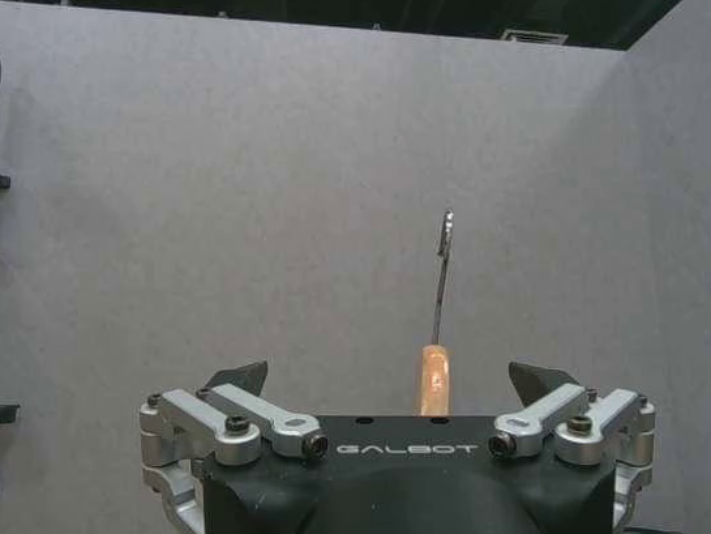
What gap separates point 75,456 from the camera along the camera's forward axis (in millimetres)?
946

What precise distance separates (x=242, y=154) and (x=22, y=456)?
30.34 inches

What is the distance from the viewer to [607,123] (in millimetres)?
1311

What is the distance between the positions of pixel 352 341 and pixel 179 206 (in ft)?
1.69

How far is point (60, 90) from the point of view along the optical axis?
1.07 meters

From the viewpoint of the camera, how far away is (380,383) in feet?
3.46

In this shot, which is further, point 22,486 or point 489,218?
point 489,218

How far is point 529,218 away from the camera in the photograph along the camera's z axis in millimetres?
1199

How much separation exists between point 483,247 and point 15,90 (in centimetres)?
119.7

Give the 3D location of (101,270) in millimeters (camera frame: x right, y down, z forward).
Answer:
(-561, 7, 1017)

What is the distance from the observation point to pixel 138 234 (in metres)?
1.04

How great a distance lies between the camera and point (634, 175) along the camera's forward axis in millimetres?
1276

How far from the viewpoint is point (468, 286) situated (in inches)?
44.62

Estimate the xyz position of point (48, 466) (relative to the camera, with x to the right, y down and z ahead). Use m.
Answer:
(-0.603, 0.392, 0.937)

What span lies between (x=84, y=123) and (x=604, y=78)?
1473 millimetres

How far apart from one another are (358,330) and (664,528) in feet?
2.82

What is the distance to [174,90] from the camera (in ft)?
3.66

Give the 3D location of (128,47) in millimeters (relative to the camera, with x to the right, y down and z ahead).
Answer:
(-572, -554, 1114)

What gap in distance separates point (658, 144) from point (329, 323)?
1.02 m
